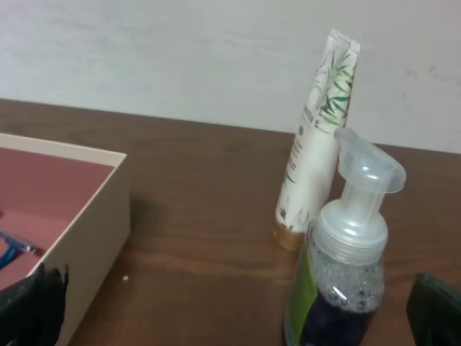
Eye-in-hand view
Q: If the two objects were actually the same size, which would look smaller in the image, the pump bottle seen at (337,290) or the white leaf-printed tube? Format: JSON
A: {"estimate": "the white leaf-printed tube"}
Q: Suppose two copies of the white leaf-printed tube slid sideways at the same speed in opposite directions. Which way, left or right, is the one that exits the photo last going? Format: JSON
A: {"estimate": "left"}
Q: Is the white leaf-printed tube closer to the image's right edge than to its left edge? Format: JSON
A: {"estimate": "yes"}
Q: At a constant speed, which of the white leaf-printed tube or the pump bottle seen at (337,290) would the camera reach sooner if heading straight for it? Format: JSON
A: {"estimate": "the pump bottle"}
Q: If something struck the pump bottle seen at (337,290) on its left as seen in the photo, would the pump bottle seen at (337,290) move toward the edge or the middle of the frame? Format: JSON
A: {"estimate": "the edge"}
